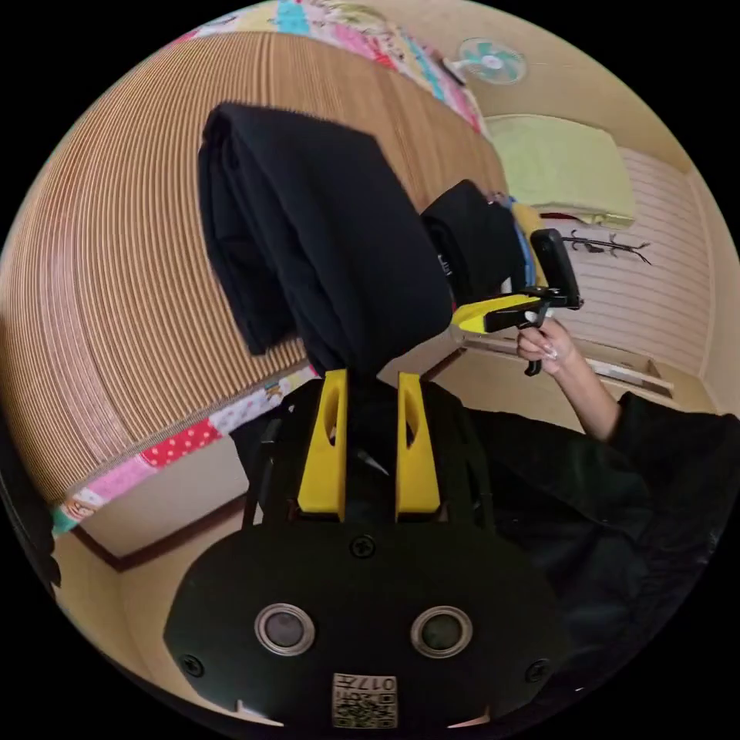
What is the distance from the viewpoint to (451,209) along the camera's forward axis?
1.031 ft

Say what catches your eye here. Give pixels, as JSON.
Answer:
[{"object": "wall fan", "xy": [492, 61]}]

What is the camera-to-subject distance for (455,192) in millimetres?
303
